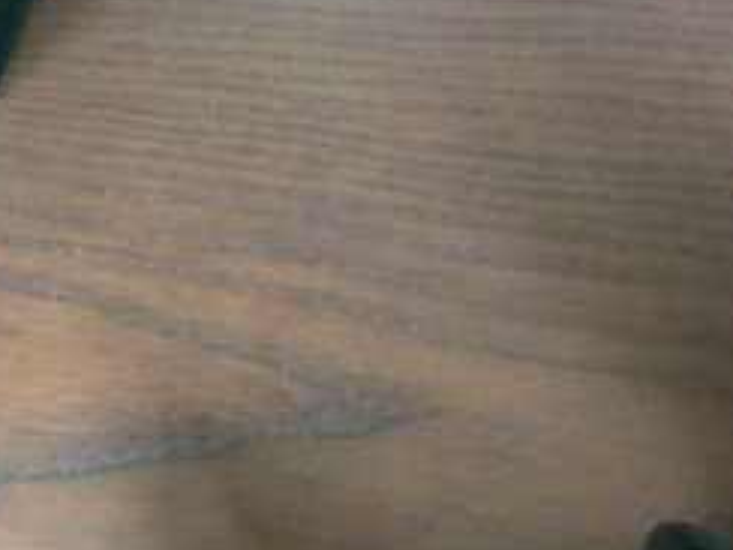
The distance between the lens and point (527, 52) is 23.3 cm.
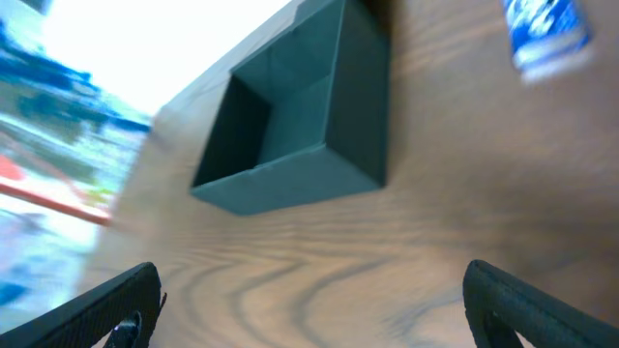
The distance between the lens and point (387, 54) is 32.9 cm.
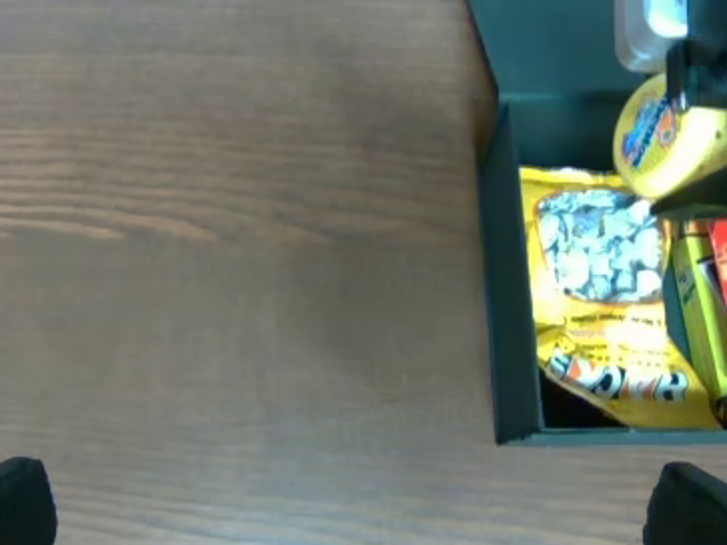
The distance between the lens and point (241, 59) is 45.9 cm.
